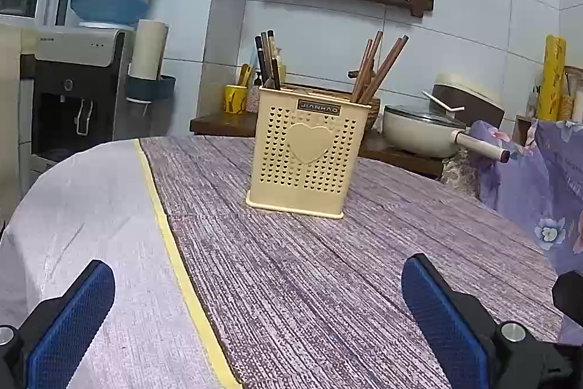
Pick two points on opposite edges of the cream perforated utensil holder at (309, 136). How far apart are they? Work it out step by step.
Real size ≈ 13.0 cm
Opposite edges: (255, 145), (356, 159)
Apparent size = √((356 - 255)² + (159 - 145)²) = 102 px
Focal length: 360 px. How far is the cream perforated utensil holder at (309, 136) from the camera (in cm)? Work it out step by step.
Depth = focal length × real size / apparent size = 360 × 13.0 / 102 = 45.9 cm
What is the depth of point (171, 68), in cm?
113.1
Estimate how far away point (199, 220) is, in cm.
40.1
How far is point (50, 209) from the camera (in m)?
0.351
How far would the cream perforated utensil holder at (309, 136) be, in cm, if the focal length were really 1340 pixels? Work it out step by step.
Depth = focal length × real size / apparent size = 1340 × 13.0 / 102 = 170.8 cm
